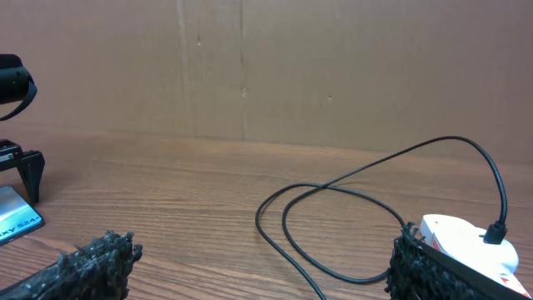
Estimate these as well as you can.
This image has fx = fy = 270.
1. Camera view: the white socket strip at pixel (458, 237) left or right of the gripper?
I'm going with right.
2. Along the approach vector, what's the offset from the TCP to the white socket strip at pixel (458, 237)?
15 centimetres forward.
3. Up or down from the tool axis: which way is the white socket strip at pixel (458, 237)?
You'd move down.
